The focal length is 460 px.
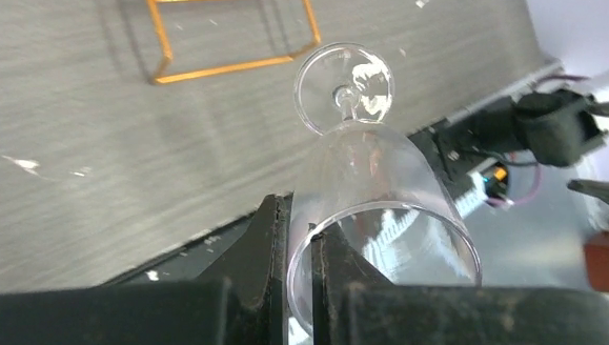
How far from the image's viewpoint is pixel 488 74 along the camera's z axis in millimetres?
672

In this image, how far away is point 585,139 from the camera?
0.515 metres

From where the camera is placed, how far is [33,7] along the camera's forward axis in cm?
33.5

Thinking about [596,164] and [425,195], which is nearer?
[425,195]

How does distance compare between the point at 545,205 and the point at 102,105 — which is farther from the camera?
the point at 545,205

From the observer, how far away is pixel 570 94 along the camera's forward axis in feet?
1.689

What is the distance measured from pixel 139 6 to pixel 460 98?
0.432 metres

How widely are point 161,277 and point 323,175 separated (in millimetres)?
263

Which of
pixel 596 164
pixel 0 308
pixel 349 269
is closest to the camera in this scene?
pixel 0 308

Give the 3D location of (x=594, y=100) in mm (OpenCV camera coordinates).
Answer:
(328, -81, 501)

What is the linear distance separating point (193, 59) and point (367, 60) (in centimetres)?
17.1

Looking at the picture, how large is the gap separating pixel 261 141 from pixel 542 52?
23.63 inches

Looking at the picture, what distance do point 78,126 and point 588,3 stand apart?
781mm

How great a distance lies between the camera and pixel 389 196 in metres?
0.124

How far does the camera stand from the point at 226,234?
1.323 feet

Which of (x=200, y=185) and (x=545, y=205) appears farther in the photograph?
(x=545, y=205)

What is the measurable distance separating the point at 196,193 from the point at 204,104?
0.079m

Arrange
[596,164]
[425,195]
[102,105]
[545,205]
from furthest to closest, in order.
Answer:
[596,164] → [545,205] → [102,105] → [425,195]

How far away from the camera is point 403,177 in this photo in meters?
0.137

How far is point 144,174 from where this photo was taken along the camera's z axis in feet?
1.211

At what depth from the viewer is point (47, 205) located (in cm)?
32.8

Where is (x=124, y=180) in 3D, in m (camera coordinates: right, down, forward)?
(-0.141, 0.006, 0.359)

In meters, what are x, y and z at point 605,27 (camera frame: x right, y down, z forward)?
(0.492, -0.236, 0.722)
